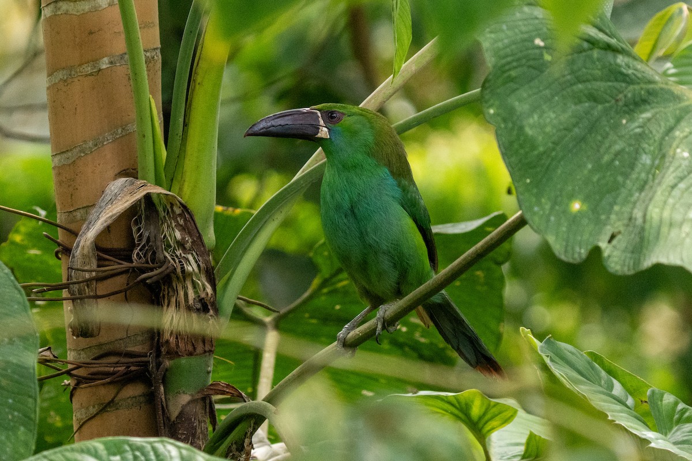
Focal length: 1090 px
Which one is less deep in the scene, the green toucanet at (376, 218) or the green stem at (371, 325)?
The green stem

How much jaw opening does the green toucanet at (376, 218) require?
Approximately 0.10 m

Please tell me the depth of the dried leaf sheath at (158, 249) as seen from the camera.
Approximately 0.82 m

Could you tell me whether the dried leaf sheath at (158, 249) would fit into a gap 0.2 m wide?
Yes

